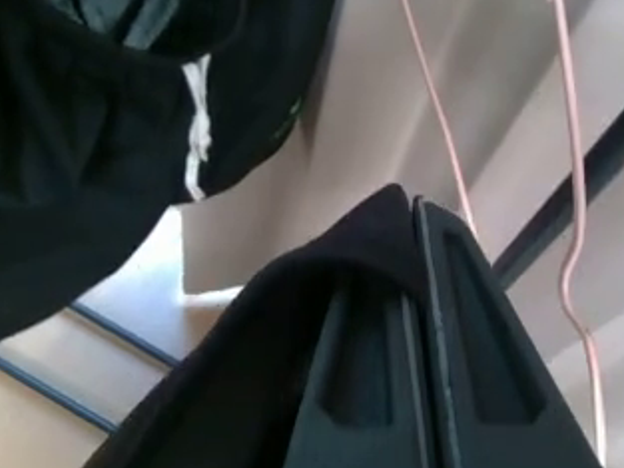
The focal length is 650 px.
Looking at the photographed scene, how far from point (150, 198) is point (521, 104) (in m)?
0.342

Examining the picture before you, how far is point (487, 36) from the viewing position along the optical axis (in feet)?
1.760

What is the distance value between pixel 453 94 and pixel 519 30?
0.098m

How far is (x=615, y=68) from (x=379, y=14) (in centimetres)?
20.7

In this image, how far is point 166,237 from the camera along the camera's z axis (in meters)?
1.313

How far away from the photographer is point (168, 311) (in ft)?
4.072

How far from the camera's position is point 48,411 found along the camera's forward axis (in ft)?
3.786

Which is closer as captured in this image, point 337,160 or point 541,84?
point 541,84

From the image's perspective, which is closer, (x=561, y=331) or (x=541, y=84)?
(x=541, y=84)

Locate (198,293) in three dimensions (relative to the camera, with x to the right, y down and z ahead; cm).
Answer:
(-21.8, 11.7, 127.0)

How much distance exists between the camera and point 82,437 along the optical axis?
1140 millimetres

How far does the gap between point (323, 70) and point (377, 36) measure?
0.277 feet

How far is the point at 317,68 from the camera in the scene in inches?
26.37

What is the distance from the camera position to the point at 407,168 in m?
0.724

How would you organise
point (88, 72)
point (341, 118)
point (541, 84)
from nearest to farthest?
point (88, 72)
point (541, 84)
point (341, 118)

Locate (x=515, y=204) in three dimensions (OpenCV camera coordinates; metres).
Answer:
(0.226, -0.033, 0.697)

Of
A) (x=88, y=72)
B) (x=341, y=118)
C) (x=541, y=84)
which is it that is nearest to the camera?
(x=88, y=72)

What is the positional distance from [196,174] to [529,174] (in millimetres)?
336

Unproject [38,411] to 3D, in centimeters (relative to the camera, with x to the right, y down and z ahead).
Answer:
(-47.5, 31.1, 115.0)

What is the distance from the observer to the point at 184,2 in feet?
1.635

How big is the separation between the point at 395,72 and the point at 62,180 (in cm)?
32.1

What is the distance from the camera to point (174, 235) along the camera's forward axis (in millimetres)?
1315
